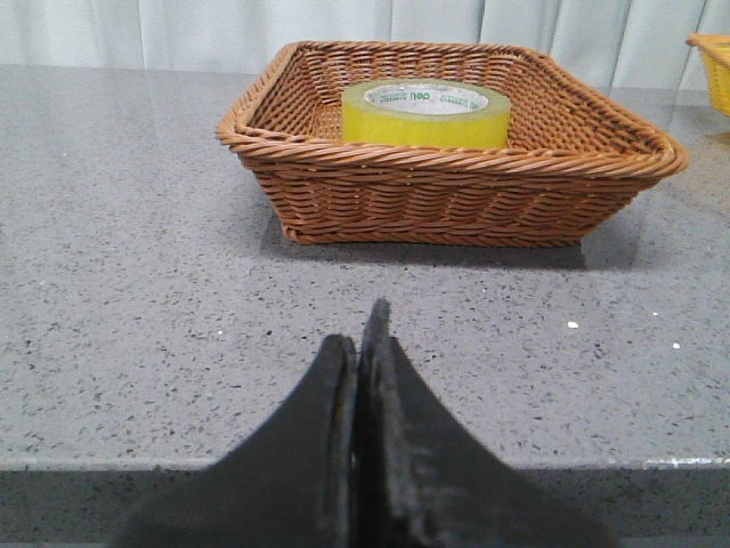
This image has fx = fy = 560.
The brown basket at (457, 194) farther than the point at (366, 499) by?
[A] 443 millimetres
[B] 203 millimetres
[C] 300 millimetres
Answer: B
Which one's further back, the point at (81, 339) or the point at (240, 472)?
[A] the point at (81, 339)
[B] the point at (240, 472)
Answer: A
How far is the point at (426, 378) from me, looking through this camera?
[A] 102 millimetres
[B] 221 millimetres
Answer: B
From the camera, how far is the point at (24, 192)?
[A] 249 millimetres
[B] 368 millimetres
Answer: B
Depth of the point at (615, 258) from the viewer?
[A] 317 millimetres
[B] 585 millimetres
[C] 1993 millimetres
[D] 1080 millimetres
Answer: A
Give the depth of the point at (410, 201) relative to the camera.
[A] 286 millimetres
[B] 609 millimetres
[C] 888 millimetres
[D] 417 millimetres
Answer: A
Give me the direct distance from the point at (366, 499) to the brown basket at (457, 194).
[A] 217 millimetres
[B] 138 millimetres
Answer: A
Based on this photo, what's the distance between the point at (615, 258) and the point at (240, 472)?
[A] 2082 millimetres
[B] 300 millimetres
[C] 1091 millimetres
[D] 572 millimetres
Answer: B
